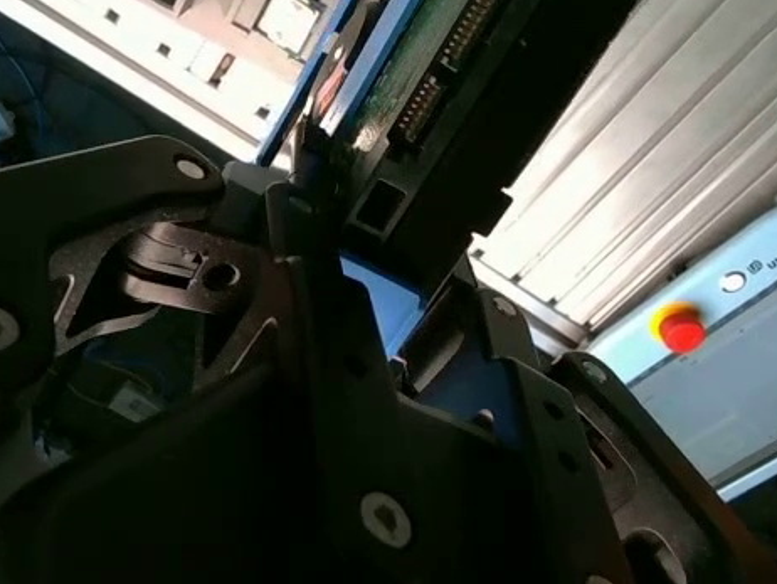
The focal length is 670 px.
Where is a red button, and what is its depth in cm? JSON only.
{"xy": [681, 329], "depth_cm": 48.1}
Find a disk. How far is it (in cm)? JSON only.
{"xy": [485, 31], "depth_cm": 11.6}
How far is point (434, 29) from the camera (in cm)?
12.8
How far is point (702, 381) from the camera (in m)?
0.532
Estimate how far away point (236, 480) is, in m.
0.071
